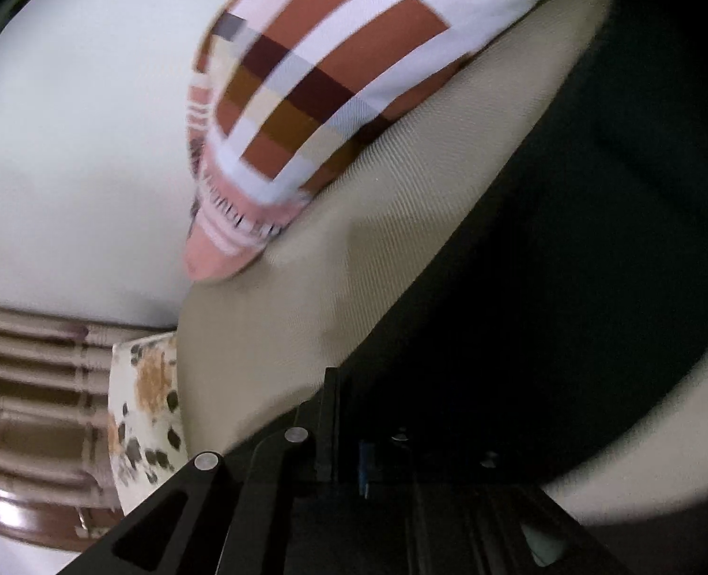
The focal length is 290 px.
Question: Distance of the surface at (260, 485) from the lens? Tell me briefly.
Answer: Estimated at 5.5 cm.

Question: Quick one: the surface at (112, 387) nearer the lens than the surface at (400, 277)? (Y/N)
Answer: N

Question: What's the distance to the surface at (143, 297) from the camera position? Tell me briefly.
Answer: 74.4 cm.

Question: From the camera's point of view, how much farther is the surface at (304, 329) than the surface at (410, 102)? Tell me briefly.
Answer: The surface at (304, 329) is 7.8 cm farther back.

